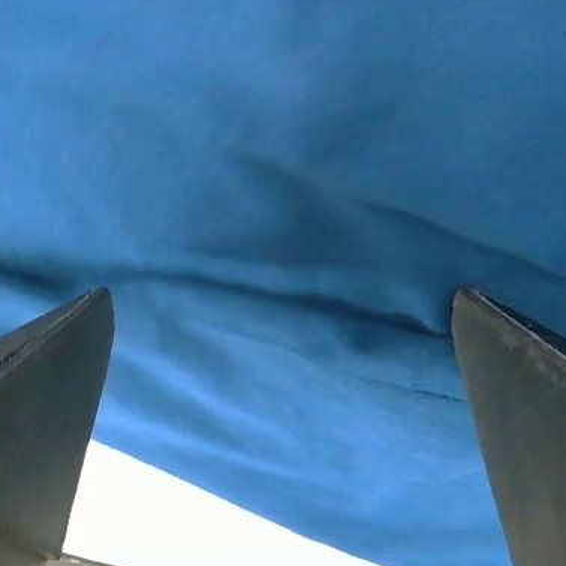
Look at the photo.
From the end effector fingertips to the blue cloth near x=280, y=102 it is 0.051 m.
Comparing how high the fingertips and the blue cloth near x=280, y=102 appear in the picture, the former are lower.
